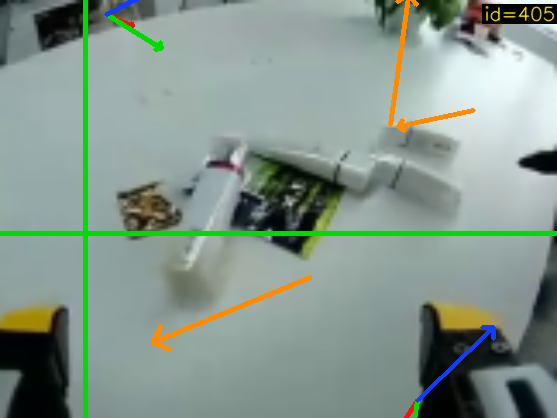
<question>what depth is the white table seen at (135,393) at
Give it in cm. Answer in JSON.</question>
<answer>{"value_cm": 19.2}</answer>
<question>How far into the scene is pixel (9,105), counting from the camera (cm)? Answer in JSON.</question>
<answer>{"value_cm": 44.8}</answer>
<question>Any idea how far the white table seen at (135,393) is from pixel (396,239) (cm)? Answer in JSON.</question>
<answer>{"value_cm": 27.7}</answer>
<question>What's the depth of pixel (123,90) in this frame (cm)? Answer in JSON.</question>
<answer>{"value_cm": 48.3}</answer>
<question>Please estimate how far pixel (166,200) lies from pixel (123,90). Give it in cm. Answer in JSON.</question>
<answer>{"value_cm": 30.2}</answer>
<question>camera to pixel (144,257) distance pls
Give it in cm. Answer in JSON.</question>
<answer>{"value_cm": 27.5}</answer>
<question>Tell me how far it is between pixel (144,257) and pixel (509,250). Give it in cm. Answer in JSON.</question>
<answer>{"value_cm": 40.5}</answer>
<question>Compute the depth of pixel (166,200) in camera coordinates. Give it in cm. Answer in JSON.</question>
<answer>{"value_cm": 32.1}</answer>
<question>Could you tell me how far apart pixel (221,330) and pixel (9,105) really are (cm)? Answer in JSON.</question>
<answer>{"value_cm": 62.6}</answer>
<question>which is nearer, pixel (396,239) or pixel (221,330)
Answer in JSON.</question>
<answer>{"value": "pixel (221,330)"}</answer>
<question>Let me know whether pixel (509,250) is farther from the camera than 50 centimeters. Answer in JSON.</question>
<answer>{"value": false}</answer>
